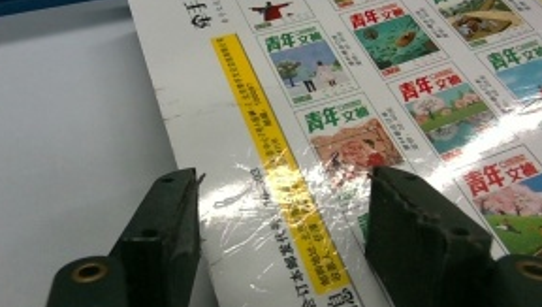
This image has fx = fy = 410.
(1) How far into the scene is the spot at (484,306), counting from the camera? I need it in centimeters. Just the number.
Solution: 6.7
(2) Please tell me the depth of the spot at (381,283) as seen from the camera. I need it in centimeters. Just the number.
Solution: 9.4
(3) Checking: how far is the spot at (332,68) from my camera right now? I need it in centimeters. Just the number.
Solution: 13.7
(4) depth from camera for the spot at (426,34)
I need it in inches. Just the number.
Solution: 6.1
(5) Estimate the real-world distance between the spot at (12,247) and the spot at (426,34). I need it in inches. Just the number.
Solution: 6.2
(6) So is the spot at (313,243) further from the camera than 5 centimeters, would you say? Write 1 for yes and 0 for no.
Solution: 1
